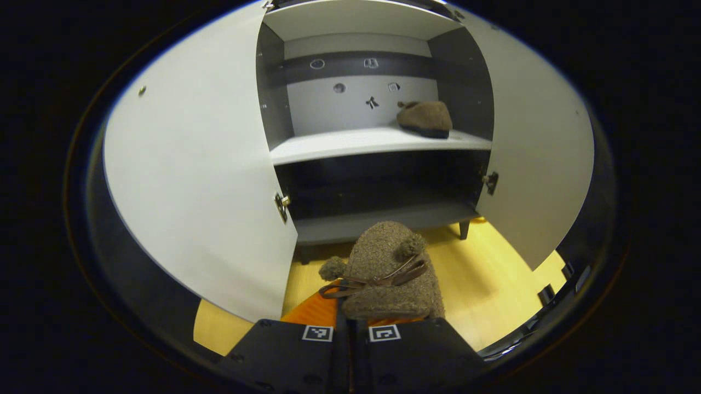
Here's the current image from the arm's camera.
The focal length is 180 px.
[request] Calculate the distance from the point at (240,216) to the point at (318,93). Use cm.
[reply] 46.3
[request] Along the viewing direction, how far away is the point at (267,284), in cm?
[reply] 19.9
[request] Determine whether the point at (428,195) is positioned at a distance of less than 90 cm from the camera. (yes/no)
[reply] yes
[request] So how far away from us is the point at (318,93) in this picture, in cm?
[reply] 43.0
[request] What's the straight distance from the point at (390,187) over to the point at (267,284), in cm?
[reply] 43.2
